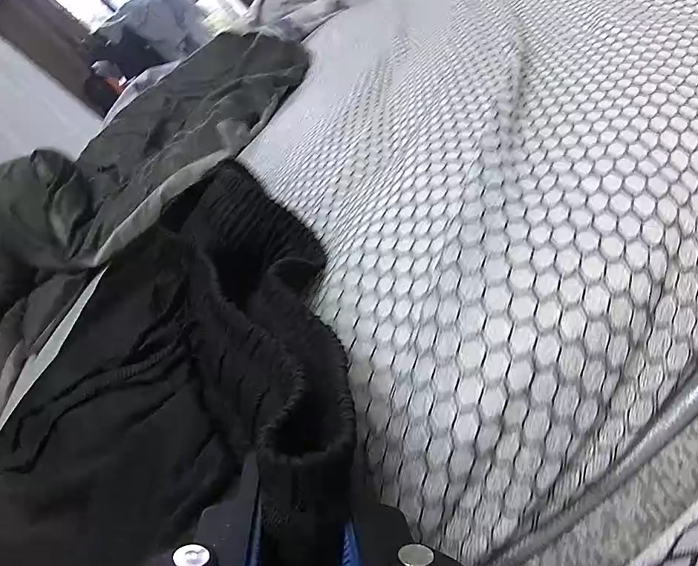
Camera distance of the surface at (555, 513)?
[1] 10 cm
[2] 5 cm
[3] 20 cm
[1] 10 cm
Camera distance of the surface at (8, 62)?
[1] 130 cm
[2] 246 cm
[1] 130 cm
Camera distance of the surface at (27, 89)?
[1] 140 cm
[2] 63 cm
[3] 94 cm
[1] 140 cm
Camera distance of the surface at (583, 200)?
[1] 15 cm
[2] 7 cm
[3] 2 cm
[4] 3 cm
[1] 15 cm
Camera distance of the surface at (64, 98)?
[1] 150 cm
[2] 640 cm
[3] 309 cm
[1] 150 cm
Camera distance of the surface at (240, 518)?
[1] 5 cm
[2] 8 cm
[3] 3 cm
[2] 8 cm
